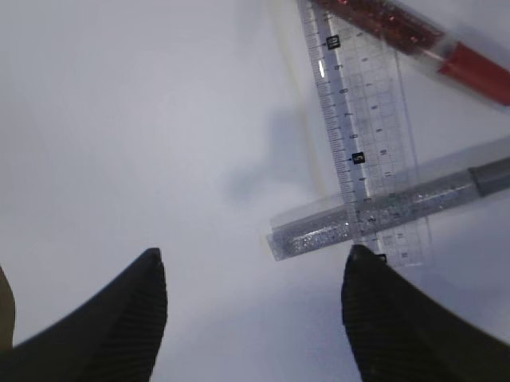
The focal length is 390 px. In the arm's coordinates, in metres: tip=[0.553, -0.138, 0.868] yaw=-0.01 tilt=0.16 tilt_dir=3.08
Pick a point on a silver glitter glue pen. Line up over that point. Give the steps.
Silver glitter glue pen: pixel (317, 231)
Where the gripper would land: (275, 163)
Offset right in the image ≈ 0.022 m
Offset up in the image ≈ -0.028 m
Image right, in the arm's axes = (cos(yaw), sin(yaw)) = (cos(-0.01), sin(-0.01)) = (1.000, -0.010)
Image up, in the arm's axes = (-sin(yaw), cos(yaw)) = (0.010, 1.000)
Move = offset right × image right + offset up × image up = 0.022 × (1.000, -0.010) + (-0.028) × (0.010, 1.000) = (0.022, -0.028) m
New position = tip + move = (0.553, -0.138) + (0.022, -0.028) = (0.575, -0.166) m
Distance to move = √(0.022² + (-0.028)²) = 0.036 m
Already lined up (within 0.02 m)? 0.036 ≥ 0.02, so no
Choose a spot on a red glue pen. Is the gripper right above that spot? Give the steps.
Red glue pen: pixel (406, 32)
Where the gripper would land: (275, 163)
Offset right in the image ≈ 0.051 m
Offset up in the image ≈ 0.062 m
Image right, in the arm's axes = (cos(yaw), sin(yaw)) = (cos(-0.01), sin(-0.01)) = (1.000, -0.010)
Image up, in the arm's axes = (-sin(yaw), cos(yaw)) = (0.010, 1.000)
Move = offset right × image right + offset up × image up = 0.051 × (1.000, -0.010) + 0.062 × (0.010, 1.000) = (0.052, 0.061) m
New position = tip + move = (0.553, -0.138) + (0.052, 0.061) = (0.605, -0.077) m
Distance to move = √(0.052² + 0.061²) = 0.080 m
Lined up (within 0.02 m)? 0.080 ≥ 0.02, so no
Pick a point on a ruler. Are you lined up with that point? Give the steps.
Ruler: pixel (356, 69)
Where the gripper would land: (275, 163)
Offset right in the image ≈ 0.033 m
Offset up in the image ≈ 0.047 m
Image right, in the arm's axes = (cos(yaw), sin(yaw)) = (cos(-0.01), sin(-0.01)) = (1.000, -0.010)
Image up, in the arm's axes = (-sin(yaw), cos(yaw)) = (0.010, 1.000)
Move = offset right × image right + offset up × image up = 0.033 × (1.000, -0.010) + 0.047 × (0.010, 1.000) = (0.033, 0.047) m
New position = tip + move = (0.553, -0.138) + (0.033, 0.047) = (0.586, -0.091) m
Distance to move = √(0.033² + 0.047²) = 0.057 m
Lined up (within 0.02 m)? 0.057 ≥ 0.02, so no
